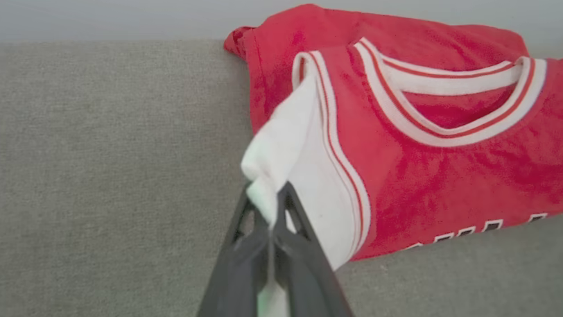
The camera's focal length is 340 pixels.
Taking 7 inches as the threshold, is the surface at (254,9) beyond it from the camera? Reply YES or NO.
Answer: YES
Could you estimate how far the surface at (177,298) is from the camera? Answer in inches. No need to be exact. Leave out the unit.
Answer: 8
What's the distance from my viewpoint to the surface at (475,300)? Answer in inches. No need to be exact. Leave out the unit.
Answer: 9
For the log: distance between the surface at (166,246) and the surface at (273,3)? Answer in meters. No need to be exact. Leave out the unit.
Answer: 0.29
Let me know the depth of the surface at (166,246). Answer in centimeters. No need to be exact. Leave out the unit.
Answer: 21
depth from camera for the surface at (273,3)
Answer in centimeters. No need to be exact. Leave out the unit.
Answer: 38
